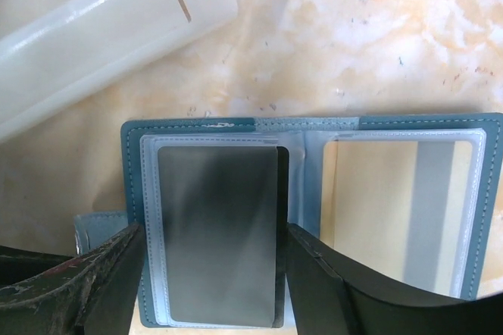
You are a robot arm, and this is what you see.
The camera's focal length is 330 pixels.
Question: Find the true width of the dark grey card near (217, 180).
Answer: about 50 mm

Question: Distance of the dark grey card near (217, 180) from the lens?
Answer: about 139 mm

